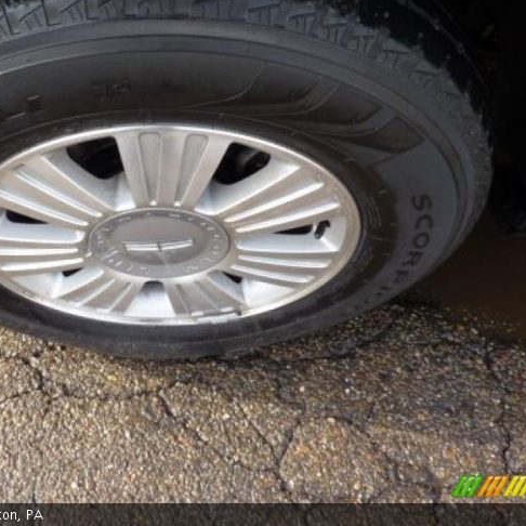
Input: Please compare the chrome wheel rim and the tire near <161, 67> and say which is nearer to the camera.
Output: the tire
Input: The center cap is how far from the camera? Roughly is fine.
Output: 1.6 m
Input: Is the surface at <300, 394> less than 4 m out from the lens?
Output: yep
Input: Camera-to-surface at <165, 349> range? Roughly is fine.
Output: 1.7 m
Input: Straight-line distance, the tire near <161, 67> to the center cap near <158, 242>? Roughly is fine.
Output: 0.3 m
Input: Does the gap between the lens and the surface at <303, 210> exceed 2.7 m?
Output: nope
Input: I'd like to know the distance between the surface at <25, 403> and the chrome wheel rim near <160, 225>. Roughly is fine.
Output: 0.4 m
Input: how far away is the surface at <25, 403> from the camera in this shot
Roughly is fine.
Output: 1.7 m
